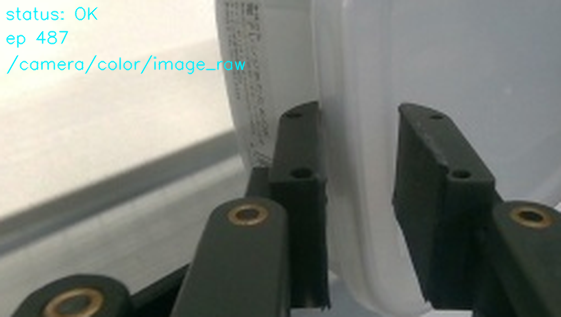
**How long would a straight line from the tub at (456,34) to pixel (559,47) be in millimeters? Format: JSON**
{"answer_mm": 58}

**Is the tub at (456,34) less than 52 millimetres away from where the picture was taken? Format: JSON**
{"answer": false}

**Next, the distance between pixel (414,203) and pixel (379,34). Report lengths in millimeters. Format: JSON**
{"answer_mm": 41}

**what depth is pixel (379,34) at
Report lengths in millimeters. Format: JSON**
{"answer_mm": 107}

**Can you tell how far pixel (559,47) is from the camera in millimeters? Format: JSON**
{"answer_mm": 159}

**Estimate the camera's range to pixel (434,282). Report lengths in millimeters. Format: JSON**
{"answer_mm": 82}

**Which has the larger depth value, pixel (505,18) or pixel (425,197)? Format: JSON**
{"answer": "pixel (505,18)"}

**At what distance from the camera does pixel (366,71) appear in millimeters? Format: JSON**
{"answer_mm": 107}

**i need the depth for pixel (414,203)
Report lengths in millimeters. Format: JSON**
{"answer_mm": 89}

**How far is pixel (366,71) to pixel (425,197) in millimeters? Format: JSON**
{"answer_mm": 36}

